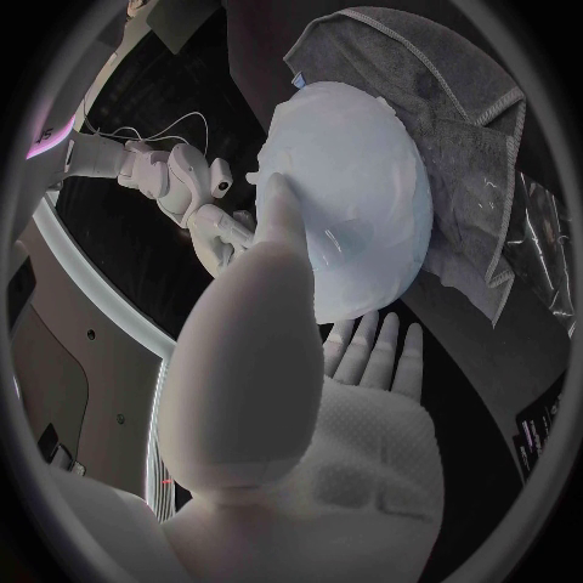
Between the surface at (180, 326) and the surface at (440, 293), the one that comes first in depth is the surface at (440, 293).
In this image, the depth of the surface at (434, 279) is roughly 196 mm.
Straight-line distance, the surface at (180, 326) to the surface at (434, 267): 1806 mm.
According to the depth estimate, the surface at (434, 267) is 172 mm from the camera.
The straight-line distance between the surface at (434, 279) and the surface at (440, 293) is 20 mm.
